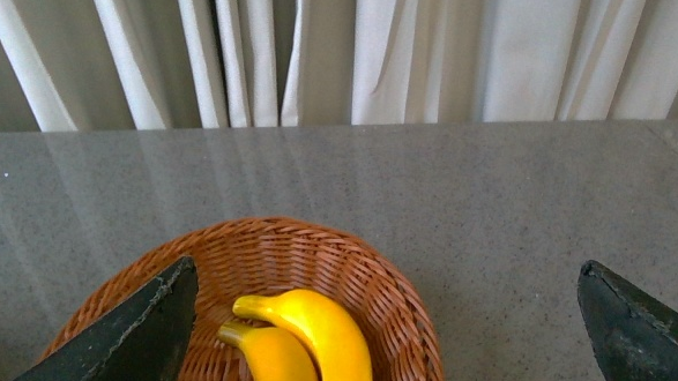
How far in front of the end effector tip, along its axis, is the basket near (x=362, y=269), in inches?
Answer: 7.2
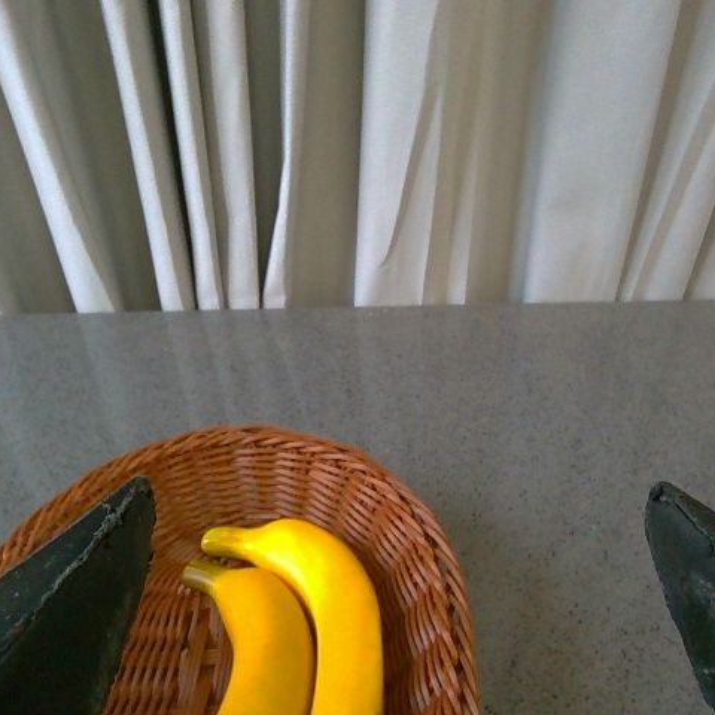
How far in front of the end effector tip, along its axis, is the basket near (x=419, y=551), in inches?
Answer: 5.3
